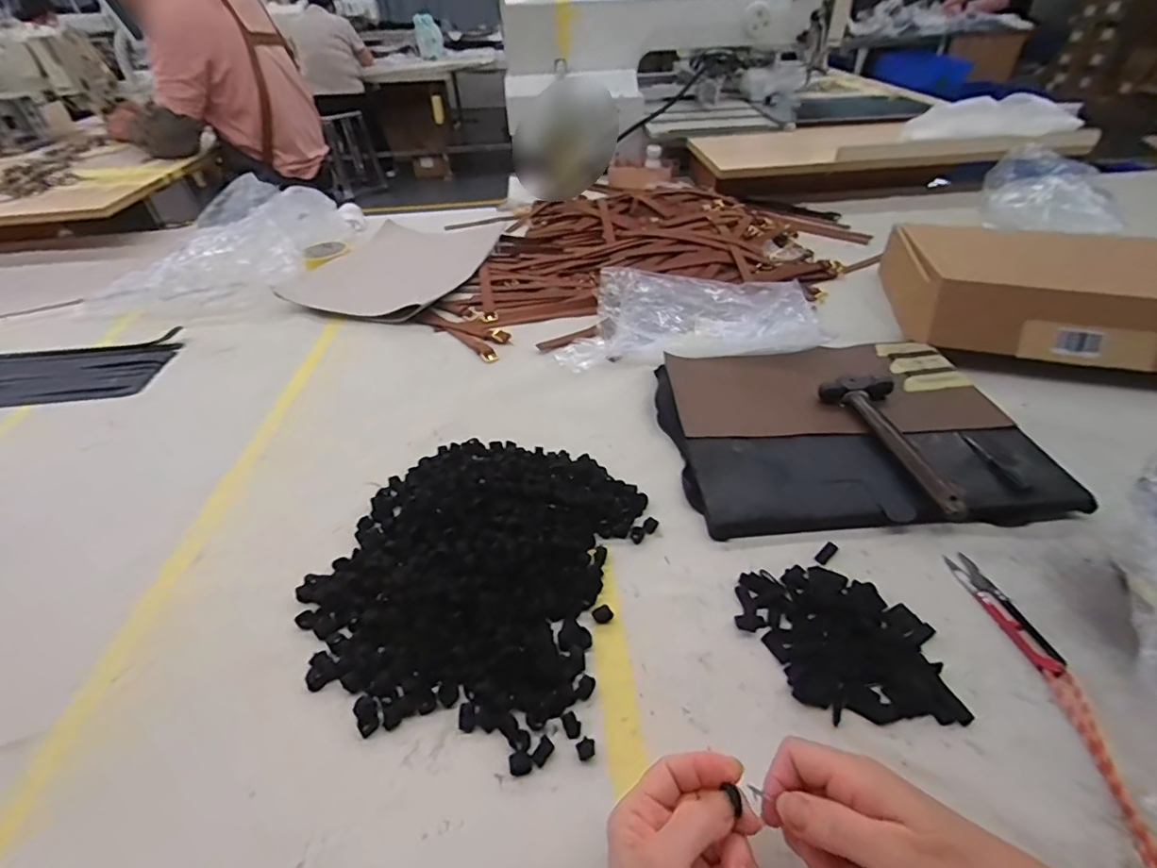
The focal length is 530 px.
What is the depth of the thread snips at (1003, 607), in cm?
41.2
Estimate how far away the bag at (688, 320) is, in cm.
73.3
